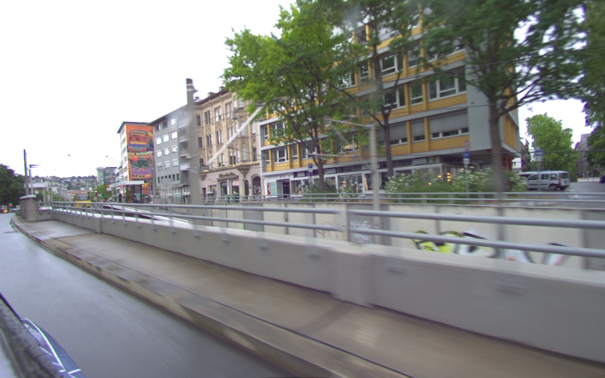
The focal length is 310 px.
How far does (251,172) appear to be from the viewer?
148 feet

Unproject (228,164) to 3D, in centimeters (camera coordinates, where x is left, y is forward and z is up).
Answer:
(1075, 4917, 349)

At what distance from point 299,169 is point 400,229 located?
26.1 meters

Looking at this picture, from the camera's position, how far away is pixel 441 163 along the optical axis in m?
26.9

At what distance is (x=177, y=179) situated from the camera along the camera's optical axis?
62.2m

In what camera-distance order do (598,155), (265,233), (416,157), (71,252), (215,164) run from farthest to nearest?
(598,155), (215,164), (416,157), (265,233), (71,252)

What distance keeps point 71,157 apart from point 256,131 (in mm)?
21626

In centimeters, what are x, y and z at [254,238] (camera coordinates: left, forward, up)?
(260, 1865, -294)

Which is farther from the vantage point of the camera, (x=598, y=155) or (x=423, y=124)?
(x=598, y=155)

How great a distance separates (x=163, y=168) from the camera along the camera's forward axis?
2606 inches

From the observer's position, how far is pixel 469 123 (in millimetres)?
24669

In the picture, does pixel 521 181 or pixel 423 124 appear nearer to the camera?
pixel 521 181

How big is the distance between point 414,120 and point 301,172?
49.4ft

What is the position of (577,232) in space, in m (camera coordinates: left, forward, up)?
(-7.71, 8.65, -1.20)

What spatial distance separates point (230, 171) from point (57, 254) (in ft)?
135

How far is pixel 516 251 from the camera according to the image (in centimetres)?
957

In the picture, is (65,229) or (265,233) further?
(265,233)

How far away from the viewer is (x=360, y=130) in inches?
1245

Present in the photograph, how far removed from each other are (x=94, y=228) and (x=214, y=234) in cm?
1135

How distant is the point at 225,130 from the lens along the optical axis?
49388mm

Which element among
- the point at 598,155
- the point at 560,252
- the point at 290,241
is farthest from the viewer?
the point at 598,155

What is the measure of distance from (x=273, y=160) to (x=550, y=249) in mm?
34902

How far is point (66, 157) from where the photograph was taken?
30280 mm
